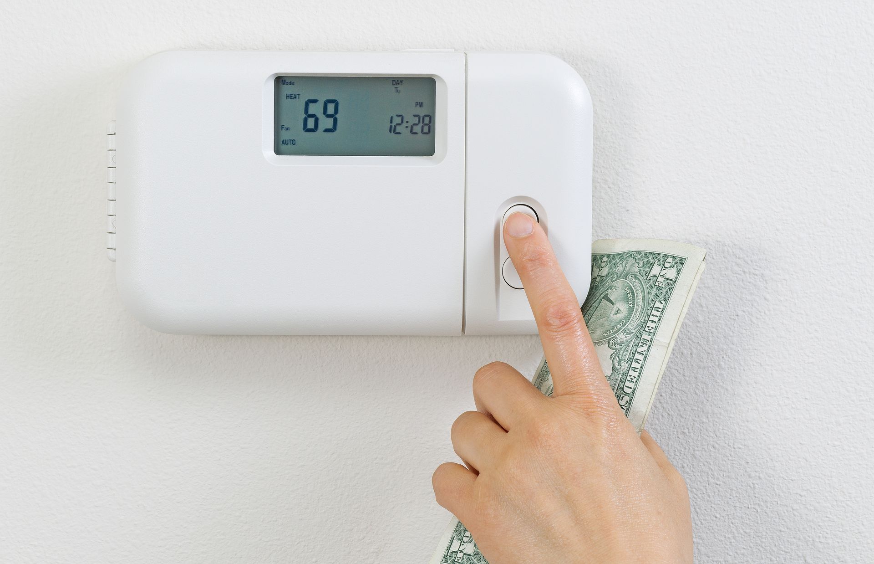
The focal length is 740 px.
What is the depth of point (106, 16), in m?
0.276
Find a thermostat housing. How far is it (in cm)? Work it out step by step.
Location: (345, 191)
Endpoints: (111, 201), (590, 173)
Size in the image = sqrt((590 - 111)^2 + (201 - 173)^2) = 480 px
Actual size ≈ 16.5 cm
Depth = focal length * actual size / size in the image = 740 * 16.5 / 480 = 25.4 cm
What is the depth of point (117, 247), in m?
0.258
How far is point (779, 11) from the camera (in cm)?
28.1
